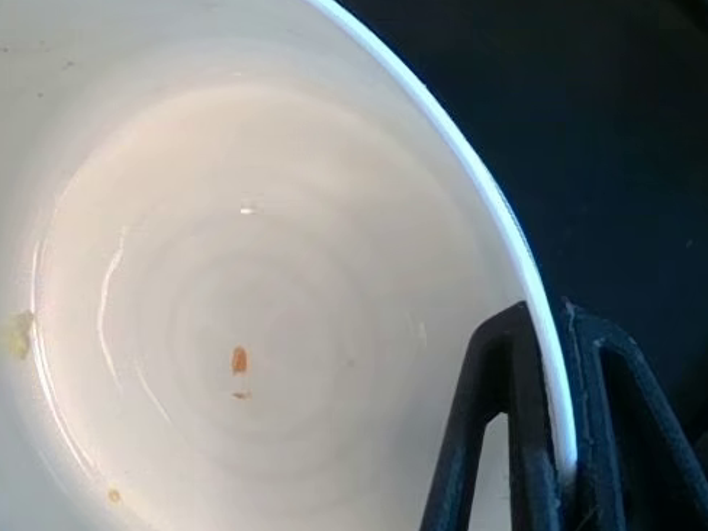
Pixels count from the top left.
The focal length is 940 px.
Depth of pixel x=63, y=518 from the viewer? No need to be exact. 17cm
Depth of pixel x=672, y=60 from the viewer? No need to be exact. 19cm
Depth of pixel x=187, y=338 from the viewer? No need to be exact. 17cm
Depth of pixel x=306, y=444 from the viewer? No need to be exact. 17cm
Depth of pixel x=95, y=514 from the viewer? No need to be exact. 17cm
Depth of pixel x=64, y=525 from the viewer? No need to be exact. 17cm
